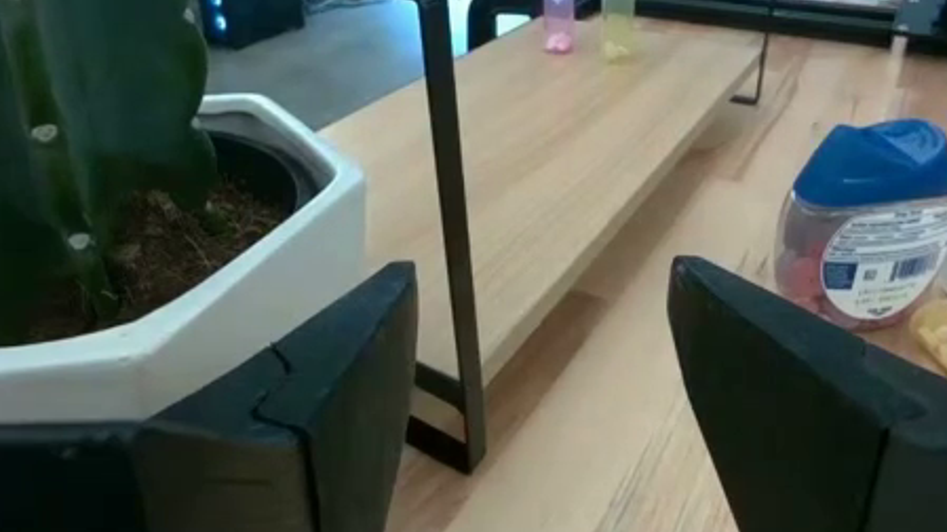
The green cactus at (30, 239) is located 0.12 m from the end effector's fingertips.
